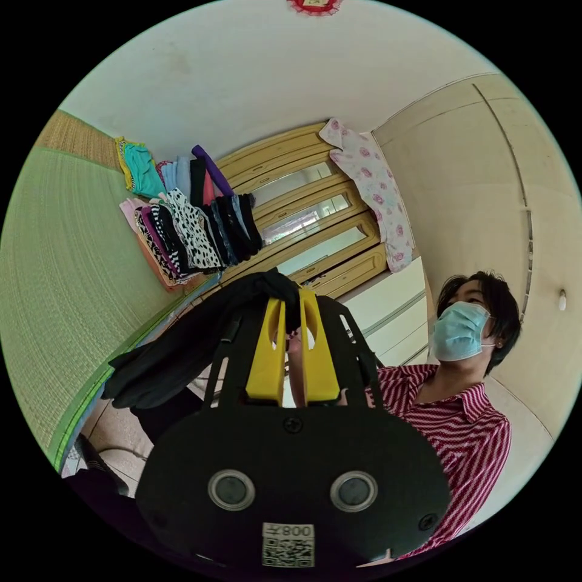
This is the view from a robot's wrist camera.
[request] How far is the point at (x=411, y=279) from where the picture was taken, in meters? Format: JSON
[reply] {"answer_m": 2.636}
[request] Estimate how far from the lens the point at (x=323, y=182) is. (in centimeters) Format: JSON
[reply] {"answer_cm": 210.2}
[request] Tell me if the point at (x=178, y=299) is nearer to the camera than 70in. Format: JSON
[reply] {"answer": true}
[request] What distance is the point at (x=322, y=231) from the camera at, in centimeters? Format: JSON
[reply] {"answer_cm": 239.3}
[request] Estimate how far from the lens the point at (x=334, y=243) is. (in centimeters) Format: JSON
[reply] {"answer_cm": 249.2}
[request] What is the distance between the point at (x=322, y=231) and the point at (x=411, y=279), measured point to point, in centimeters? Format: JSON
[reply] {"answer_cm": 186.5}
